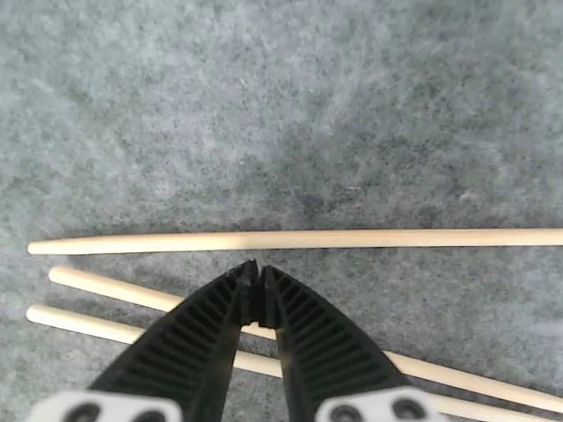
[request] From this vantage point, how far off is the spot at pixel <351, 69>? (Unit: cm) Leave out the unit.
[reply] 12.1
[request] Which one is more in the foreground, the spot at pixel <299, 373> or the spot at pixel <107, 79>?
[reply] spot at pixel <299, 373>
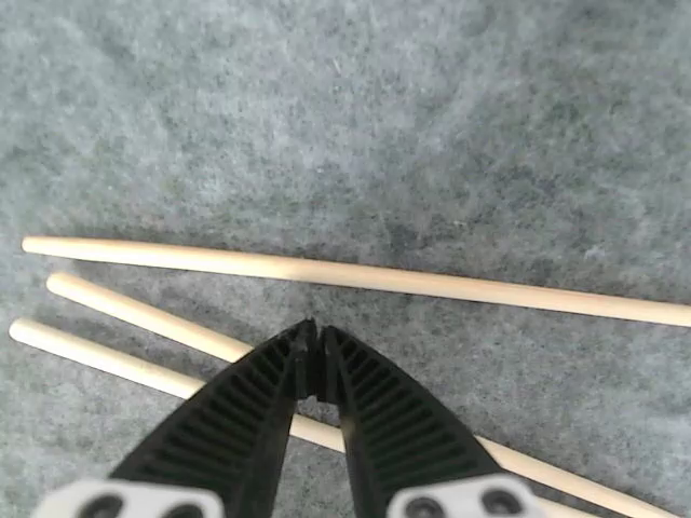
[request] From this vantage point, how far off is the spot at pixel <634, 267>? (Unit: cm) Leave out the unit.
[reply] 12.8
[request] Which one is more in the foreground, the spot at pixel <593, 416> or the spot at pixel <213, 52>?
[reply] spot at pixel <213, 52>
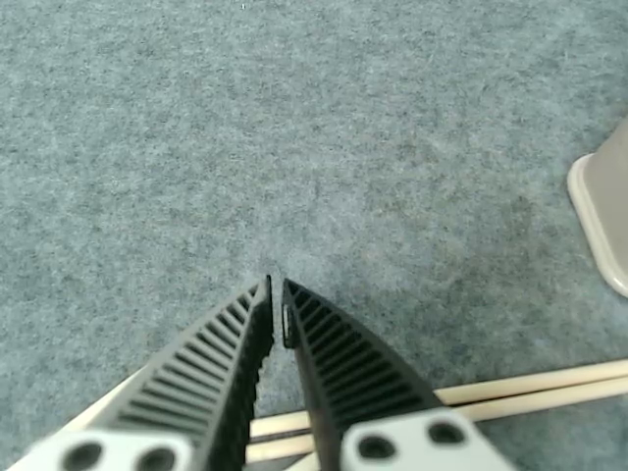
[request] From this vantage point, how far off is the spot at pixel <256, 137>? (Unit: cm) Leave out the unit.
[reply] 22.1
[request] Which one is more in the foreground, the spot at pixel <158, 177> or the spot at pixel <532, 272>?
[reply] spot at pixel <532, 272>
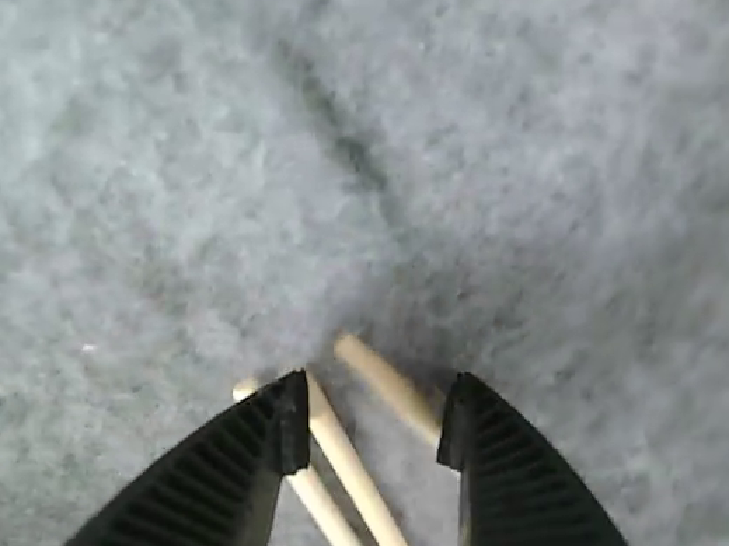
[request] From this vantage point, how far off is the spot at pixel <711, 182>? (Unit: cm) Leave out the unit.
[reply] 10.1
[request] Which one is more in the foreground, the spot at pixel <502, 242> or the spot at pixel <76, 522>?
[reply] spot at pixel <502, 242>
